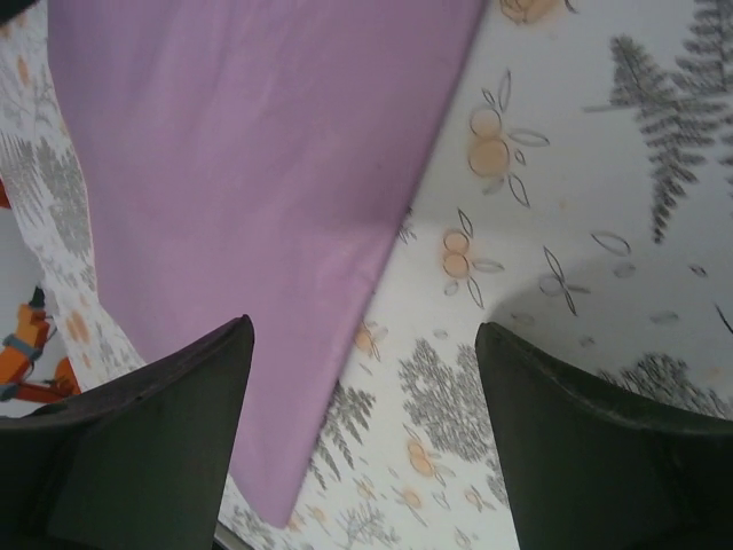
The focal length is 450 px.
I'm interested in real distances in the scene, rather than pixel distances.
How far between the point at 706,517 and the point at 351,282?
0.142 meters

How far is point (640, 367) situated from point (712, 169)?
0.054m

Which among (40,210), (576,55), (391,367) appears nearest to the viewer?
(576,55)

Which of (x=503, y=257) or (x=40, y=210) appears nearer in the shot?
(x=503, y=257)

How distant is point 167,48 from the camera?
0.709ft

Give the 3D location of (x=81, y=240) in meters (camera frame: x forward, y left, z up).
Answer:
(0.386, 0.248, 0.029)

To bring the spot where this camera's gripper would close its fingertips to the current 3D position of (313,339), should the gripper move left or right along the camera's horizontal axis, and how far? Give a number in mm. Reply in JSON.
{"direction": "left", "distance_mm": 25}

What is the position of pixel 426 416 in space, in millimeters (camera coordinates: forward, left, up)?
(181, -23, -58)

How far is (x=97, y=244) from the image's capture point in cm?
36.4

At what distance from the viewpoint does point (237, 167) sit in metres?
0.210

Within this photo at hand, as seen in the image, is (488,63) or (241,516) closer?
(488,63)

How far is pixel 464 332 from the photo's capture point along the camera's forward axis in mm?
156

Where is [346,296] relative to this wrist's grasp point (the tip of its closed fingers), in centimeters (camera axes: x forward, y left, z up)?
(4.0, 0.8, 1.0)

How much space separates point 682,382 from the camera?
11.6cm

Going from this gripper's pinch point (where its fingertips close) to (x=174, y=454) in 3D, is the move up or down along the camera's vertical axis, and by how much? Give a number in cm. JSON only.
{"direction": "down", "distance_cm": 1.7}

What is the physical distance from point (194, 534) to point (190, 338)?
0.220 m

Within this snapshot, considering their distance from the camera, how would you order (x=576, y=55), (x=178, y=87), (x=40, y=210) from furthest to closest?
(x=40, y=210) > (x=178, y=87) > (x=576, y=55)

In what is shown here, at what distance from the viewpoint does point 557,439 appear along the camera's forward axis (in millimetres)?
86

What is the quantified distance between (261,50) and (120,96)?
0.136 metres

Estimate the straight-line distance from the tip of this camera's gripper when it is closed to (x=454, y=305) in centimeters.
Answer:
3.3

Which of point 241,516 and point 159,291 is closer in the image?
point 159,291

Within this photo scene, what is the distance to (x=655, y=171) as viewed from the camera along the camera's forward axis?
0.105m

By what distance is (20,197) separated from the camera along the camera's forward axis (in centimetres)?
47.1

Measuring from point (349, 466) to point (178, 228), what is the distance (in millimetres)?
168

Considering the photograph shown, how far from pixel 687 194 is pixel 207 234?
21.7cm

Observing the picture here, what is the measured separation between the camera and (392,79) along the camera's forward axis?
0.466 feet

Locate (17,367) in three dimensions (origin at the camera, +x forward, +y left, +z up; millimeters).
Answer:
(585, 460, -123)
